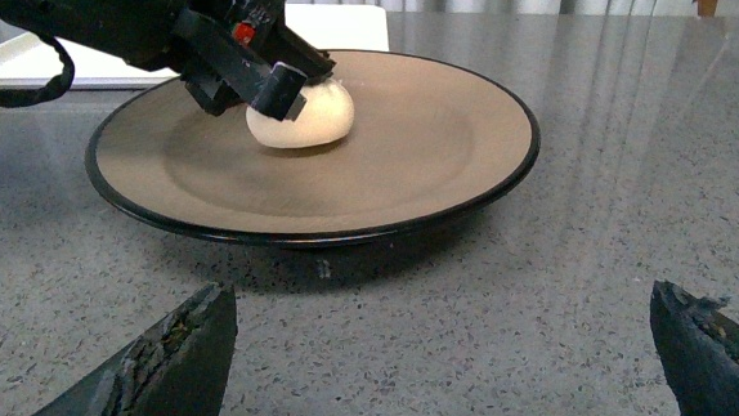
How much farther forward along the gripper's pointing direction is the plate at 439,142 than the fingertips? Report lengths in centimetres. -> About 18.9 centimetres
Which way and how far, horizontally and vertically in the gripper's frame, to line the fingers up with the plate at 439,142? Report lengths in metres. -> Right by 0.019 metres; down by 0.058 metres
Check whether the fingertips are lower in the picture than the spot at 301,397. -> No
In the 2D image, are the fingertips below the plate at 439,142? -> Yes
